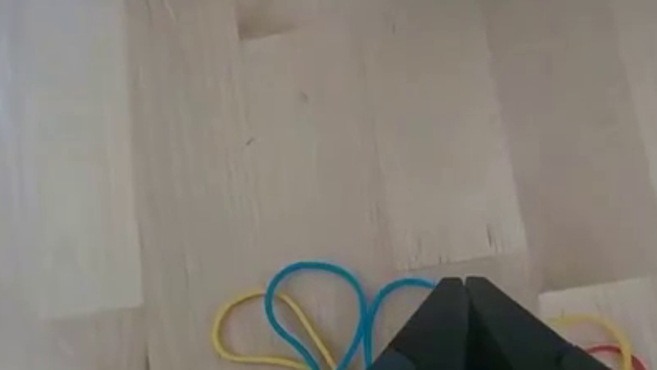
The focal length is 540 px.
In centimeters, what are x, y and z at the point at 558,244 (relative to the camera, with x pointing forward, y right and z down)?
(17.6, 7.9, 2.0)

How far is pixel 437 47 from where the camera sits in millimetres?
203

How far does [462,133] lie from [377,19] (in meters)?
0.056

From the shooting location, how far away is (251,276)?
19.7 cm

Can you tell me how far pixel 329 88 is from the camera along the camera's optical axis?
8.21 inches

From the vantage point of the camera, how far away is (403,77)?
20.3 cm

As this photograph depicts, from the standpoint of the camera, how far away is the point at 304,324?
0.618 ft

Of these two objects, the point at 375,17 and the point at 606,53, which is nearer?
the point at 606,53

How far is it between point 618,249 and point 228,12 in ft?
0.566

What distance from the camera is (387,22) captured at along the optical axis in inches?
8.27

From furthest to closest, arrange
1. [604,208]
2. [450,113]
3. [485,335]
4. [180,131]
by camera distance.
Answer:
[180,131] > [450,113] > [604,208] > [485,335]

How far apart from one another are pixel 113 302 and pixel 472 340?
159 mm

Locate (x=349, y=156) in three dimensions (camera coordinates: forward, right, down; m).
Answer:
(0.200, 0.008, -0.010)

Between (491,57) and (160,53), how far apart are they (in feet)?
0.425

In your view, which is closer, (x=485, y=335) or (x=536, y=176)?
(x=485, y=335)

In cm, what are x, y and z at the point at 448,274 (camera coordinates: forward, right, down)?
(18.2, 4.2, 3.1)

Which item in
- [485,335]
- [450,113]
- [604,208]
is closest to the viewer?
[485,335]

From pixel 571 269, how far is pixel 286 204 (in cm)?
10.4

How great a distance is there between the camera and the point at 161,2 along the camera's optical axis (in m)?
0.234

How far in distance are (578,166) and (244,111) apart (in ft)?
0.410

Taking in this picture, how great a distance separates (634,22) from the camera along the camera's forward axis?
0.189 metres

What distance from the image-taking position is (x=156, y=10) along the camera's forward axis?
0.233m

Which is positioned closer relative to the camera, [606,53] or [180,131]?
[606,53]
